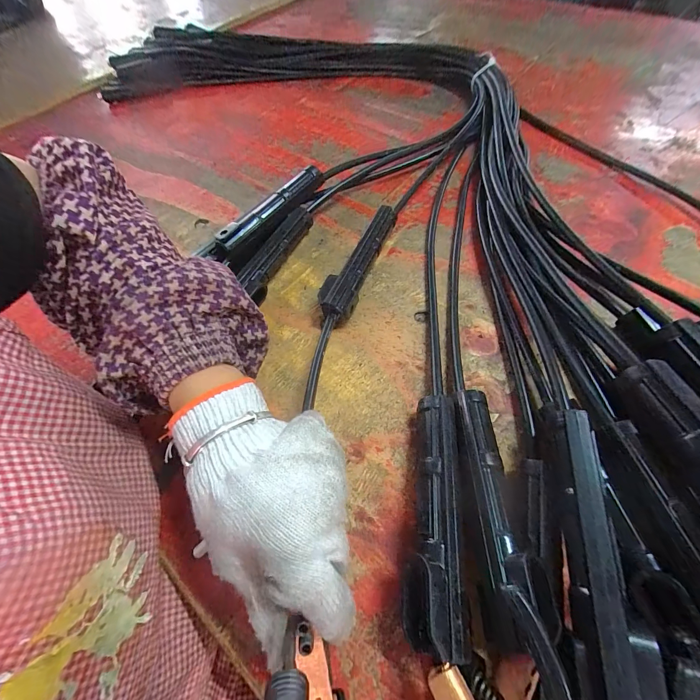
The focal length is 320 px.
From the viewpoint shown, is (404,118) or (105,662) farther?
(404,118)

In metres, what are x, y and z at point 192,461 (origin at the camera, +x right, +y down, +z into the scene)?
(-0.085, 0.060, 0.172)

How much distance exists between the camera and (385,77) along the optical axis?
0.58 m

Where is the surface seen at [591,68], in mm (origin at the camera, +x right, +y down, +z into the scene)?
(446, -521, 594)

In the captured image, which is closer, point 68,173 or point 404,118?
point 68,173

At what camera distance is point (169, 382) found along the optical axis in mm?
184

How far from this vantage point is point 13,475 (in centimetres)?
14.9

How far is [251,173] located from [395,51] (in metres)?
0.36

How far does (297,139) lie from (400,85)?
0.20m

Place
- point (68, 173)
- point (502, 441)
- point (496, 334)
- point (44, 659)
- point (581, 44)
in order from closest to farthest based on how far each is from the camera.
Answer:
point (44, 659)
point (68, 173)
point (502, 441)
point (496, 334)
point (581, 44)

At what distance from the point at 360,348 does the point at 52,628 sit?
0.26m

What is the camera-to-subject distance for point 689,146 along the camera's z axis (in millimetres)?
450

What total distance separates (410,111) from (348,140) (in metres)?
0.12

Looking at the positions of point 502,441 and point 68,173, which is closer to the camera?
point 68,173

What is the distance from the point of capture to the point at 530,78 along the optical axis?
568 mm

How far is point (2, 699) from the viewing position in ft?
0.43

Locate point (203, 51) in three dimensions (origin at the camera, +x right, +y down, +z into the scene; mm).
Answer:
(-270, -549, 590)

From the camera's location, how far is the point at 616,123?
1.598 ft

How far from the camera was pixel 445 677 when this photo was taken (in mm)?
163

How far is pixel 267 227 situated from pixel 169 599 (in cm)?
34.4

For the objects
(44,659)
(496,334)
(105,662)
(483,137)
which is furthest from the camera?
(483,137)

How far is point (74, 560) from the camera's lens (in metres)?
0.15

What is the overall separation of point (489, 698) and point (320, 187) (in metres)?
0.47
